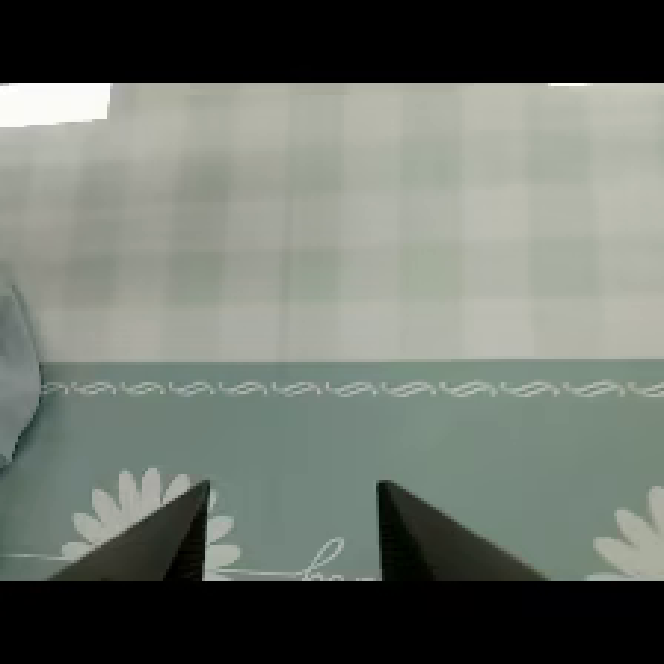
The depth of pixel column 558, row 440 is 15.1in.
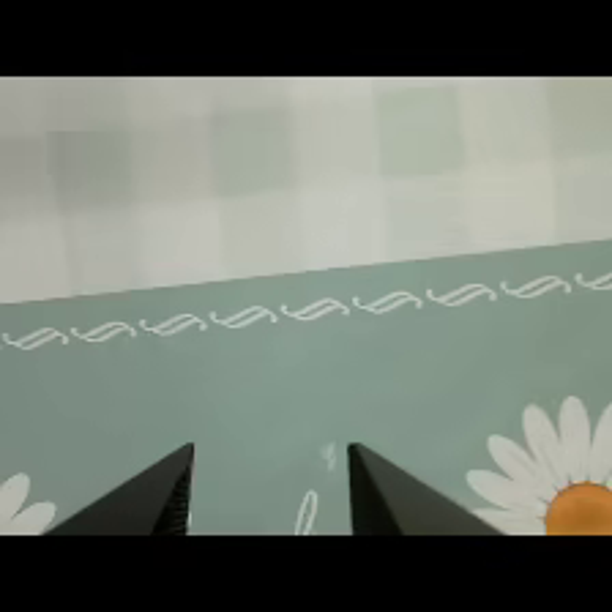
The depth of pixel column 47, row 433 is 12.6in.
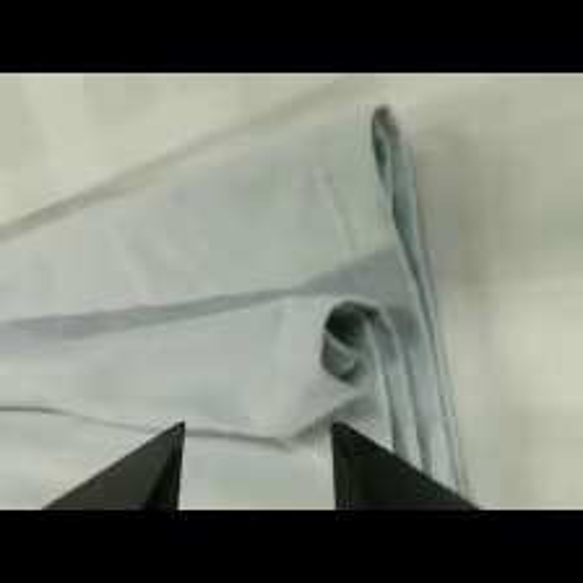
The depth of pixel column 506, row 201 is 6.9in.
